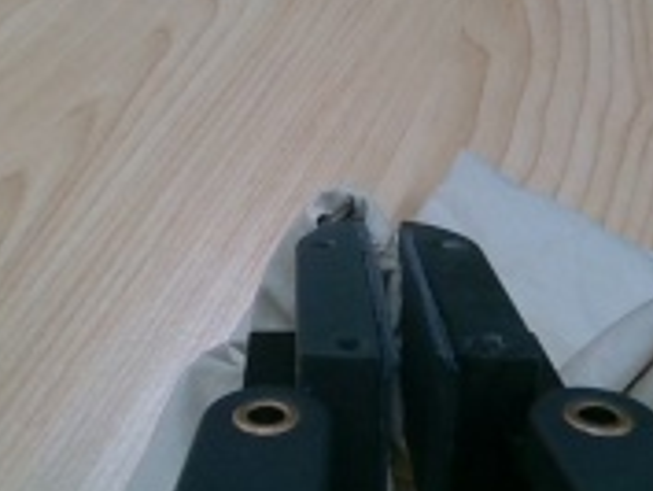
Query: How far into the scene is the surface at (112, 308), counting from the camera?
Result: 195 millimetres
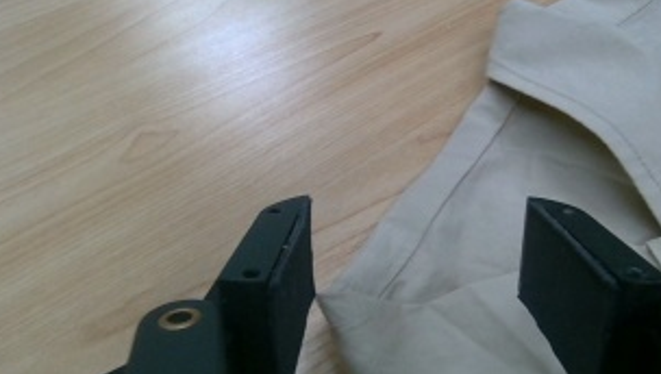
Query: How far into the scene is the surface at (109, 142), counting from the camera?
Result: 177 millimetres
